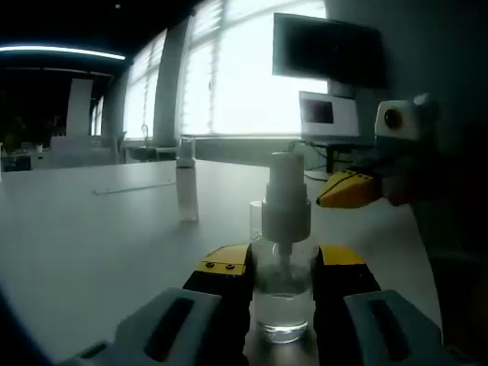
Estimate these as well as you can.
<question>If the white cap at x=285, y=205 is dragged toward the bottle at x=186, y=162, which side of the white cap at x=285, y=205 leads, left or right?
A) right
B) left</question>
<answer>B) left</answer>
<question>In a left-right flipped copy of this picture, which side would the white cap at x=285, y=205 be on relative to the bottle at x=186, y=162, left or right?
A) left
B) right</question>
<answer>A) left</answer>
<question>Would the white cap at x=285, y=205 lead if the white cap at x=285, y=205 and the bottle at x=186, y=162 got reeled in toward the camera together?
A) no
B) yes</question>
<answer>B) yes</answer>
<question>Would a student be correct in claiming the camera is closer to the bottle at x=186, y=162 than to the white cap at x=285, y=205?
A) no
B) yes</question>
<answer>A) no</answer>
